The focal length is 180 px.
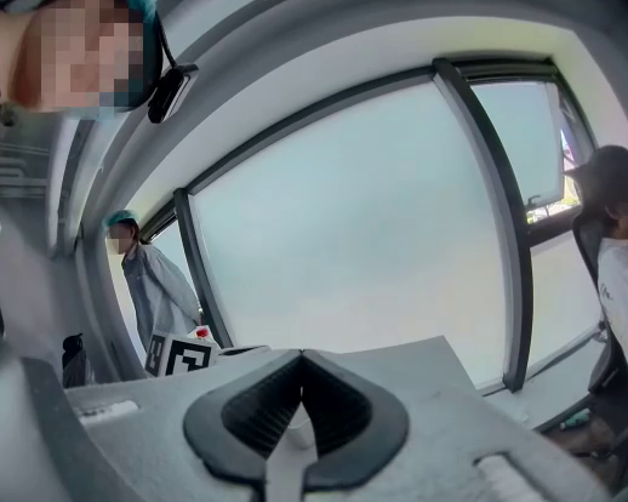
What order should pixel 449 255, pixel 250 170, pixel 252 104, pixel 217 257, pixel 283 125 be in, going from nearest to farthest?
pixel 252 104 < pixel 449 255 < pixel 283 125 < pixel 250 170 < pixel 217 257

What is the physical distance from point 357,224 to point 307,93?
646 mm

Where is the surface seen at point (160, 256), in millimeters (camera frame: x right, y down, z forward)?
(-833, 22, 814)

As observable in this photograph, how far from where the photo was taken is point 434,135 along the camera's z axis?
701 mm

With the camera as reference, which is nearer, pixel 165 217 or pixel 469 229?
pixel 469 229

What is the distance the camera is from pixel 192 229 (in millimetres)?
1049

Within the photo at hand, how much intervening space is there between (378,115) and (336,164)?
32.7 cm

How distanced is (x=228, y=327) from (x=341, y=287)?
2.617ft

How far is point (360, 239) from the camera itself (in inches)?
32.92

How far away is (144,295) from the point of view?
728 millimetres

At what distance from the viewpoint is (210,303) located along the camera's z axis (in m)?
1.023

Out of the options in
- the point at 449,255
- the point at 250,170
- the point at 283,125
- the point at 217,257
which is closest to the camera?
the point at 449,255

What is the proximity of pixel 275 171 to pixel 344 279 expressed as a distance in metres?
0.666

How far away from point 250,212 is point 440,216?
0.957 metres

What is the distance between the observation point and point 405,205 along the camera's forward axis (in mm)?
770

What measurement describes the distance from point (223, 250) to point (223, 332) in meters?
0.538

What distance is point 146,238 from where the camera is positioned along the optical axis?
3.966 feet

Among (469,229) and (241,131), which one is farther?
(241,131)

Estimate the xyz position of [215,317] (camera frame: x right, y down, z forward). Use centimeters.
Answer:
(-62.4, 41.7, 102.6)

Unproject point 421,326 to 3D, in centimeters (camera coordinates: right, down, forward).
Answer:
(52.1, 35.9, 78.1)

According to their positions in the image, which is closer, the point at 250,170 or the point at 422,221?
the point at 422,221

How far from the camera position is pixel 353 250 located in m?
0.849

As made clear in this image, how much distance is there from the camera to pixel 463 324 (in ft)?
2.360
